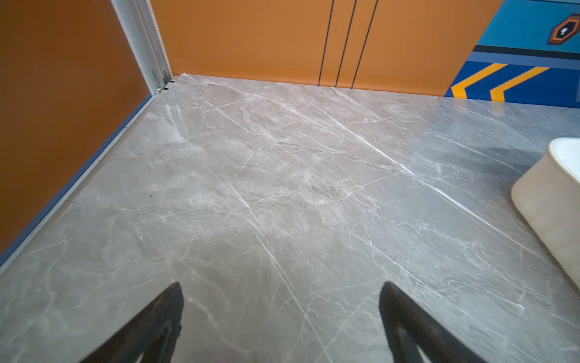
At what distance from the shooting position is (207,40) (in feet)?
1.293

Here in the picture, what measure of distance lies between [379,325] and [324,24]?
1.385 ft

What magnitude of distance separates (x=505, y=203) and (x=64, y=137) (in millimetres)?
551

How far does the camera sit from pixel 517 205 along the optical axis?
23.0 centimetres

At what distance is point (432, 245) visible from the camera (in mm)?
205

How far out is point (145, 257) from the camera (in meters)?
0.181

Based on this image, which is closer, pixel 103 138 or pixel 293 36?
pixel 103 138

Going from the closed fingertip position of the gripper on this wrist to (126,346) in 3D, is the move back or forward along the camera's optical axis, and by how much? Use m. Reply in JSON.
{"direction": "back", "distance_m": 0.035}

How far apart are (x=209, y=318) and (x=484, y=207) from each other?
312mm

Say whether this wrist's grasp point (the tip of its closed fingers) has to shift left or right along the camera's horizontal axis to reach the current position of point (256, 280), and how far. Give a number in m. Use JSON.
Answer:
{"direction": "left", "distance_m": 0.025}

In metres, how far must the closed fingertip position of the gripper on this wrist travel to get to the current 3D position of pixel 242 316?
0.087

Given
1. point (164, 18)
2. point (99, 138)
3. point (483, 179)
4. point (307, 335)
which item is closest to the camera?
point (307, 335)

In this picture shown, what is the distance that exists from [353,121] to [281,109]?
4.93 inches

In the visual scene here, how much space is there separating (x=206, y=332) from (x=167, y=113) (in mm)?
298

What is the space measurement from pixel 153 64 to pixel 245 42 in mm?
184

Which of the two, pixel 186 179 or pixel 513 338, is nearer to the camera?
pixel 513 338

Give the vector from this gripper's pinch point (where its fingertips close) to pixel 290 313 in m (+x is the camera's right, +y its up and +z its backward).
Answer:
(0.004, -0.049, -0.067)

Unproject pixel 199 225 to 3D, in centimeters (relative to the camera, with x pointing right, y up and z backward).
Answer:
(-8.7, -4.4, -20.4)

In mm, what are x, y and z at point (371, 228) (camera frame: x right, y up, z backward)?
(90, -49, -214)

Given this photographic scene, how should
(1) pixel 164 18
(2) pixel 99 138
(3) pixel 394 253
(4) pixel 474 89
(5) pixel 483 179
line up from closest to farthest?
(3) pixel 394 253 → (5) pixel 483 179 → (2) pixel 99 138 → (1) pixel 164 18 → (4) pixel 474 89

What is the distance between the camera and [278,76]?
1.422 feet

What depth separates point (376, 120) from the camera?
347 millimetres

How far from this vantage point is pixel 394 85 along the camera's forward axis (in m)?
0.433

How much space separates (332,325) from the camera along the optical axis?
0.518 feet

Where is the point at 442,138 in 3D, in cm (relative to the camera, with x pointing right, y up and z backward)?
(25.0, 6.0, -32.4)

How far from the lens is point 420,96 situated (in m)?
0.416

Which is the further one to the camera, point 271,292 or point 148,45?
point 148,45
